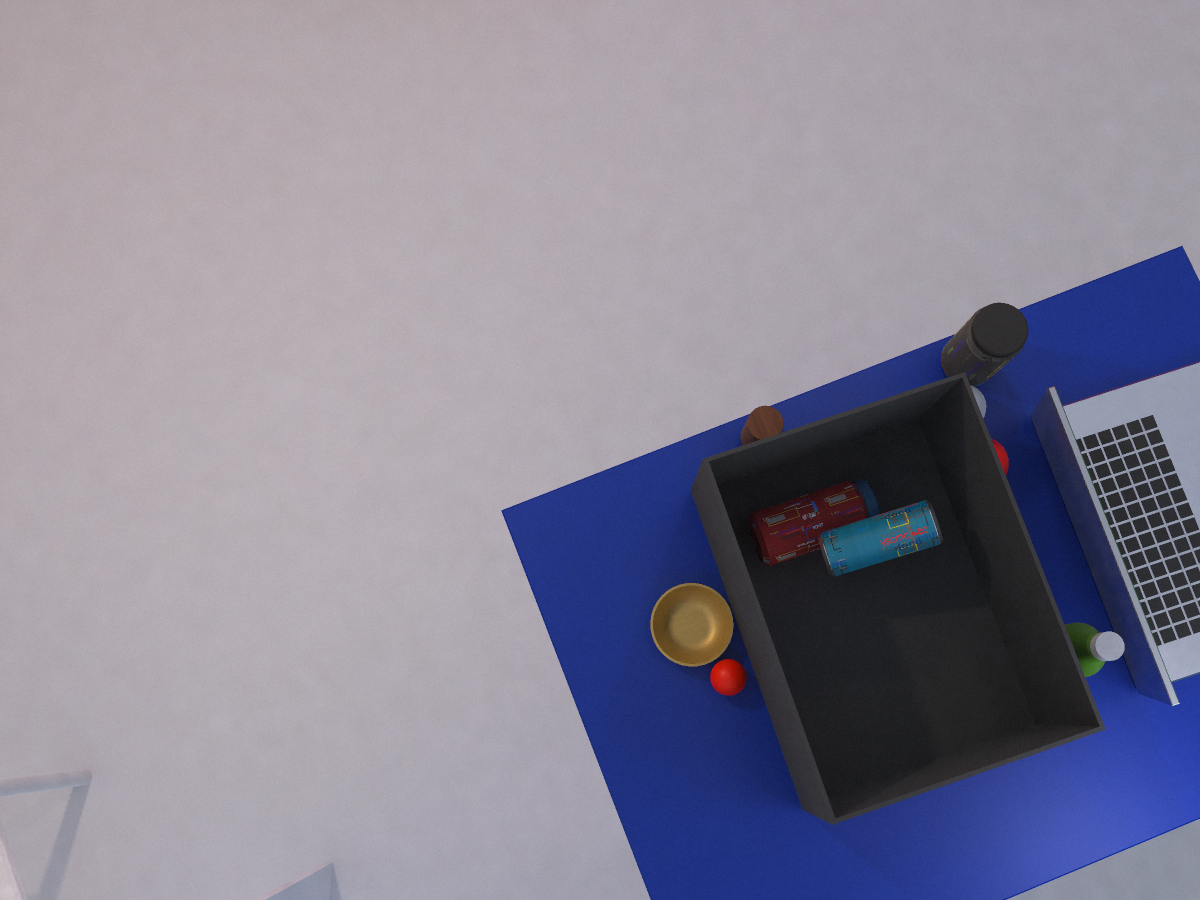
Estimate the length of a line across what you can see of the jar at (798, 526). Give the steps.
True span ≈ 15.4 cm
Opposite edges: (752, 542), (876, 500)
Span in pixels = sqrt((876 - 752)^2 + (542 - 500)^2) = 131 px
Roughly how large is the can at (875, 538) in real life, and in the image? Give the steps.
True span ≈ 13.3 cm
Opposite edges: (823, 555), (936, 520)
Span in pixels = sqrt((936 - 823)^2 + (555 - 520)^2) = 118 px
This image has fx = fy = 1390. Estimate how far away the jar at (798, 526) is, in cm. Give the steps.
Distance from the camera = focal length * true span / span in pixels = 1390 * 15.4 / 131 = 163.4 cm
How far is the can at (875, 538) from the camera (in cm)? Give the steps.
Distance from the camera = focal length * true span / span in pixels = 1390 * 13.3 / 118 = 156.7 cm
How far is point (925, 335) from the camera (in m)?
2.638
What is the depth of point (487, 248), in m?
2.673
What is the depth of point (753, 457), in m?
1.569
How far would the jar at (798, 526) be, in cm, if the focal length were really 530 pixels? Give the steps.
Distance from the camera = focal length * true span / span in pixels = 530 * 15.4 / 131 = 62.3 cm
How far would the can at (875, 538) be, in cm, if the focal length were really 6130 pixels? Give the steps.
Distance from the camera = focal length * true span / span in pixels = 6130 * 13.3 / 118 = 690.9 cm
